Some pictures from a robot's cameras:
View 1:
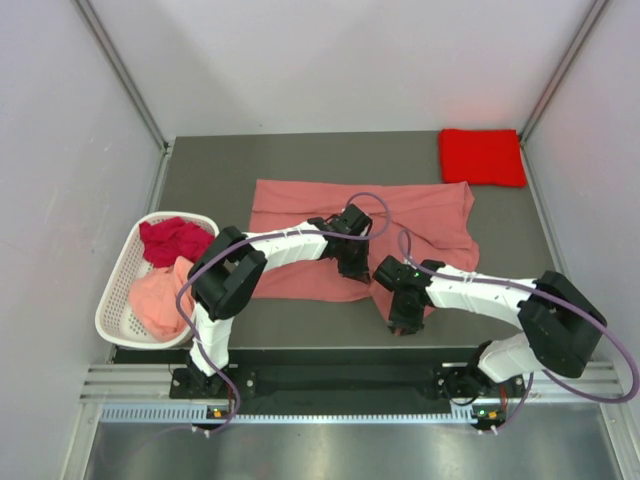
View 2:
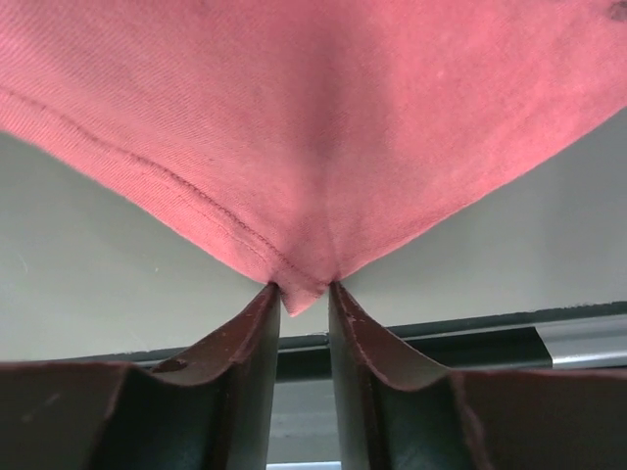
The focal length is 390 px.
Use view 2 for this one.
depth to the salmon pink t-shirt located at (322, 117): 10.0 cm
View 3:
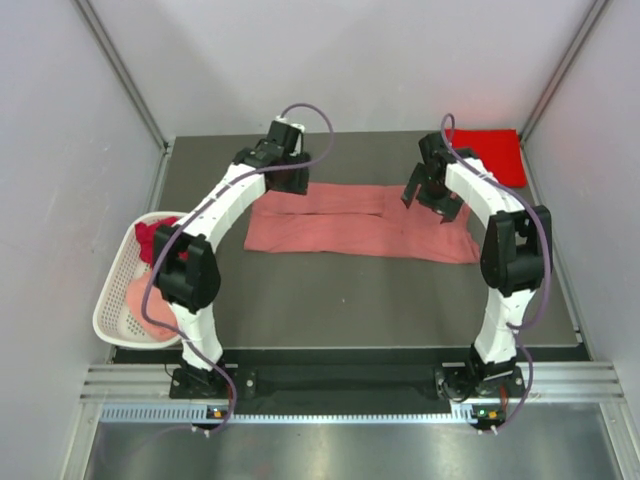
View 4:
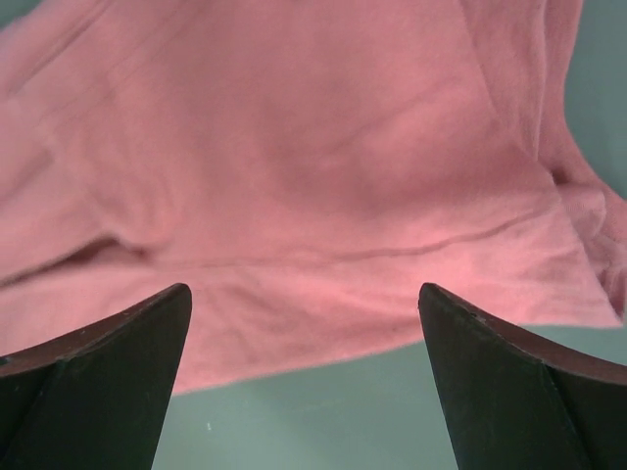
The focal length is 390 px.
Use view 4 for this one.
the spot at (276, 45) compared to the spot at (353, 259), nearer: the spot at (276, 45)
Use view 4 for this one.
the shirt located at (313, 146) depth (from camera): 18.3 cm
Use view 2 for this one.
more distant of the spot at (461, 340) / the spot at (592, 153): the spot at (461, 340)
